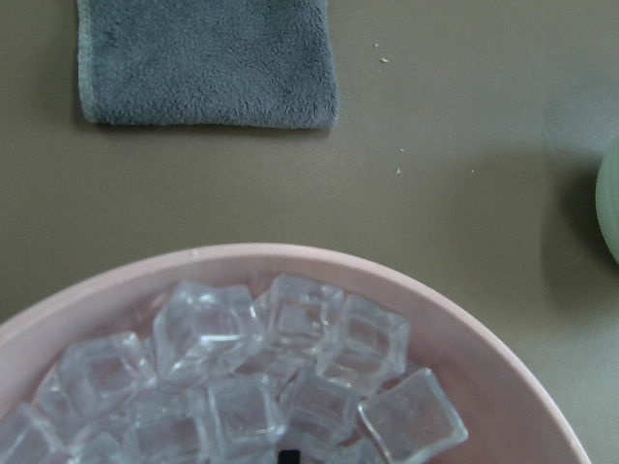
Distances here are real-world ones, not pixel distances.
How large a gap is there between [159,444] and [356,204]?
0.145 metres

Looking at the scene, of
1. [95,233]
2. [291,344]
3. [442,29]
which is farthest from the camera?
[442,29]

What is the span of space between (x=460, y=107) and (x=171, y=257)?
19.2 cm

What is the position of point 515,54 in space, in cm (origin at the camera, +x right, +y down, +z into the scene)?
(13.3, -11.4, 29.0)

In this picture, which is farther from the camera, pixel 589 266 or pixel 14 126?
pixel 589 266

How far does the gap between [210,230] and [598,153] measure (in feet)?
0.817

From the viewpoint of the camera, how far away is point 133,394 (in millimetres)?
143

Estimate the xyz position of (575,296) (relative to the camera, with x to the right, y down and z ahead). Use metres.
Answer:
(0.153, 0.038, 0.257)

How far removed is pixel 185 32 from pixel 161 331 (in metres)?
0.153

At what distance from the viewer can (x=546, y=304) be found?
0.824 ft

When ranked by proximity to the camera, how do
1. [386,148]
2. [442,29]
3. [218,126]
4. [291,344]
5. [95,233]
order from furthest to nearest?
[442,29]
[386,148]
[218,126]
[95,233]
[291,344]

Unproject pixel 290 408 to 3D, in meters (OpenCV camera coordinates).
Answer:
(-0.007, 0.063, 0.158)

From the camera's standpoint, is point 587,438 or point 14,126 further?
point 587,438

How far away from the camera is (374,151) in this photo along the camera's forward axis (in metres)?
0.247

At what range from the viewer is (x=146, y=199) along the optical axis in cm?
21.0

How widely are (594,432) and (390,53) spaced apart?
0.787ft

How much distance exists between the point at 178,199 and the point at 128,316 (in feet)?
0.237

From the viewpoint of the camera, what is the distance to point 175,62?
0.216 meters

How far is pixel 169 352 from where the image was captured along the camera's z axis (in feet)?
0.482

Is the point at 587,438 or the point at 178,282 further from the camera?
the point at 587,438

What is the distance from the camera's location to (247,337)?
6.13 inches

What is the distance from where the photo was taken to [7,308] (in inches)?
7.31

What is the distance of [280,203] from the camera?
22.6cm
